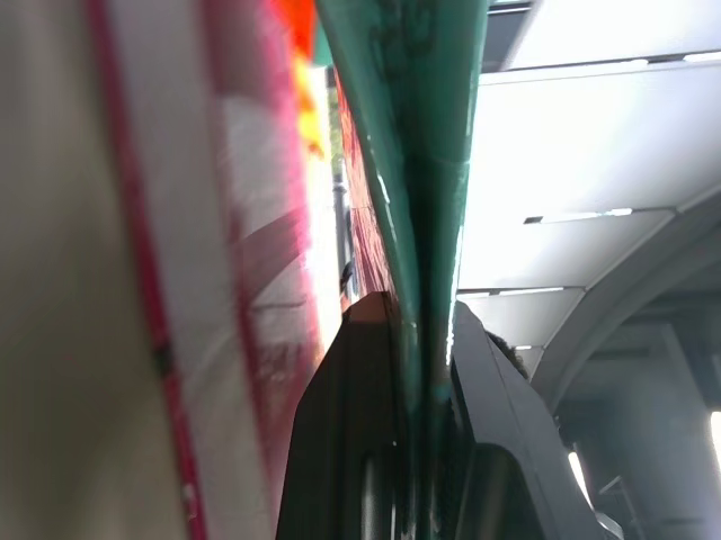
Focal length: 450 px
Question: Give an estimate of the distance between the point at (x=446, y=306) and the point at (x=436, y=440).
A) 0.021 m
B) 0.046 m
Answer: A) 0.021 m

Question: What distance separates the point at (x=417, y=314) from the camera?
A) 0.039 m
B) 0.024 m
C) 0.063 m
D) 0.101 m
Answer: C) 0.063 m

Question: What's the straight distance from the point at (x=325, y=378) over to the point at (x=417, y=314)?
A) 0.038 m
B) 0.018 m
Answer: B) 0.018 m

Question: So how far is the point at (x=409, y=389) from the point at (x=446, y=442)?
Answer: 0.010 m

Question: depth of the point at (x=436, y=440)
A) 0.066 m
B) 0.141 m
Answer: A) 0.066 m

Question: does the camera sit more than 0.035 m from the point at (x=325, y=378)
A) Yes
B) No
Answer: A) Yes

Question: Determine whether the point at (x=446, y=442) is located at a distance greater than 0.11 m from the camera.
A) No
B) Yes
Answer: A) No

